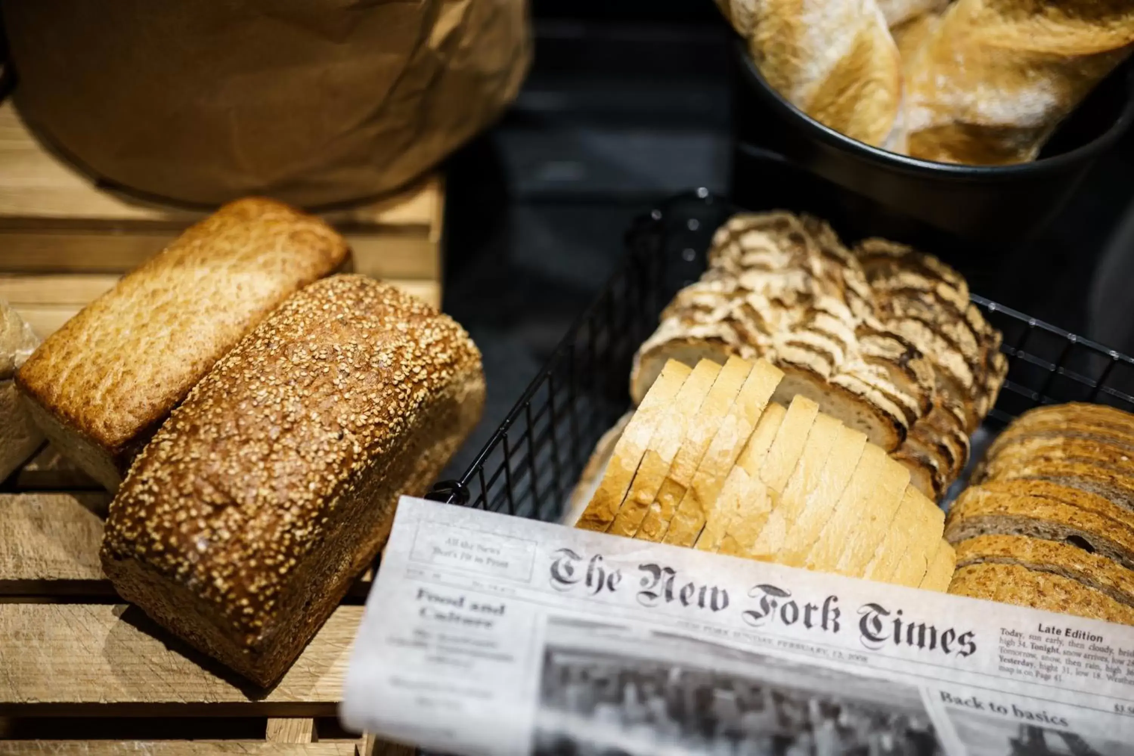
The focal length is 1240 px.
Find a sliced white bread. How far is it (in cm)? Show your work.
Position in the image: (735, 441)
Edges: (701, 547), (762, 360)
Size in pixels = √((762 - 701)² + (547 - 360)²) = 197 px
Real size ≈ 9.5 cm
Distance = focal length · real size / size in pixels = 1240 · 9.5 / 197 = 59.8 cm
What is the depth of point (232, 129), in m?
0.729
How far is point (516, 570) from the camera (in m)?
0.568
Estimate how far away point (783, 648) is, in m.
0.560
